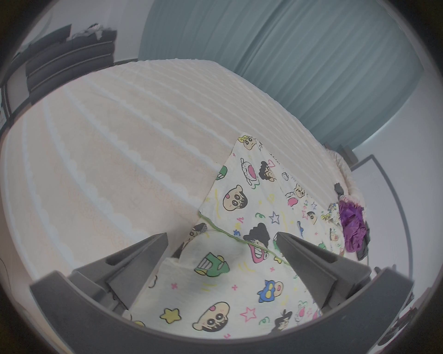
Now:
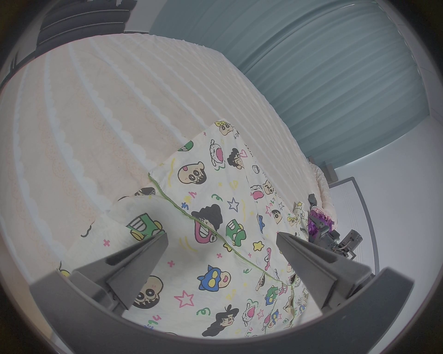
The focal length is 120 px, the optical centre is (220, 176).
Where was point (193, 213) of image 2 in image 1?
[244, 237]
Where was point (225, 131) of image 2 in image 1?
[249, 145]
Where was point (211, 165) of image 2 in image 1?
[248, 185]
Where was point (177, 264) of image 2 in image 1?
[240, 286]
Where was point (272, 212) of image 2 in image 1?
[307, 215]
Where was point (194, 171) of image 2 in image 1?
[235, 196]
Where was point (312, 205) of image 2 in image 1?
[340, 195]
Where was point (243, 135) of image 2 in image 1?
[265, 144]
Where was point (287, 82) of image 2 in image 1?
[286, 74]
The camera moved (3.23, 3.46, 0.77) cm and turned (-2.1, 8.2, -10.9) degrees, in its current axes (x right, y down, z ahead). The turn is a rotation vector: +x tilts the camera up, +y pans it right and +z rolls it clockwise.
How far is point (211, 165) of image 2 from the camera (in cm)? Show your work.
Match in image 1: (248, 185)
Lens distortion: small
Without the rotation = (248, 185) rotated by (2.1, -8.2, 10.9) degrees = (229, 184)
Parallax in y = 184 - 165 = 19 px
Pixels from centre = 184 - 176 = 8 px
Depth = (focal length × move down - pixels from centre × move ahead) / parallax = (120 × 3.46 - 8 × 0.77) / 19 = (415.2 - 6.16) / 19 = 409.04 / 19 = 21.5 cm
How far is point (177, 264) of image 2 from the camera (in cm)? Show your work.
Match in image 1: (240, 286)
Lens distortion: too large to triangulate
Depth ≈ 11.9 cm
